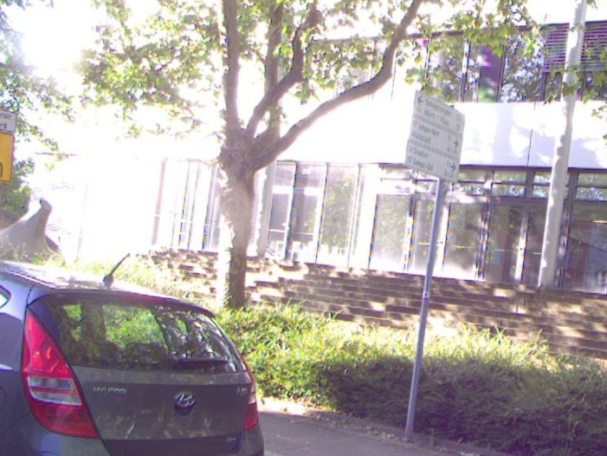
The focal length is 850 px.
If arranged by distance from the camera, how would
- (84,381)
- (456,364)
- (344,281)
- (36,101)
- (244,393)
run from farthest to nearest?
(36,101) → (344,281) → (456,364) → (244,393) → (84,381)

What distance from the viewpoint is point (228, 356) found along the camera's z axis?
16.2 ft

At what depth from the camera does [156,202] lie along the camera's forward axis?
3204cm

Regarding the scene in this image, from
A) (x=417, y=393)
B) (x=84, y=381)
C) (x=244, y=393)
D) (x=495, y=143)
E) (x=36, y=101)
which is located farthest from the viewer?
(x=495, y=143)

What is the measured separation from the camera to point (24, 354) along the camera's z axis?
4161mm

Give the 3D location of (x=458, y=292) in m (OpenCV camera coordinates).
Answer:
(3.38, 1.35, 18.33)

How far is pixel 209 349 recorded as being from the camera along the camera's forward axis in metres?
5.04

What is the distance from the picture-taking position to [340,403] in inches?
394

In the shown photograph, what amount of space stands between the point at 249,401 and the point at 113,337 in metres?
0.90

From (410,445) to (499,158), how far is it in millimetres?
15437

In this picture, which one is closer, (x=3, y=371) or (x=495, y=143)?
(x=3, y=371)

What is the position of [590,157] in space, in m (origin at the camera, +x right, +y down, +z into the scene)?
(7.43, -1.79, 21.57)

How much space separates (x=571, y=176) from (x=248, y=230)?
499 inches

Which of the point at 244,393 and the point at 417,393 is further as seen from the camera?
the point at 417,393

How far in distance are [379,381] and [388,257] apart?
54.5ft

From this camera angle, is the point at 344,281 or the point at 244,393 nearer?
the point at 244,393

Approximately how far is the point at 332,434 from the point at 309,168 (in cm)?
1967

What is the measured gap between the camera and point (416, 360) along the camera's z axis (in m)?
9.24

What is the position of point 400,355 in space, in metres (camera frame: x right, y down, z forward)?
(1.20, 1.50, 10.35)

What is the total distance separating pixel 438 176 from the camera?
9.06m

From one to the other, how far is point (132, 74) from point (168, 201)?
67.4ft

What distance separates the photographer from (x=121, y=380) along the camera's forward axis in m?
4.24

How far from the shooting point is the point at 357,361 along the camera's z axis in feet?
33.6
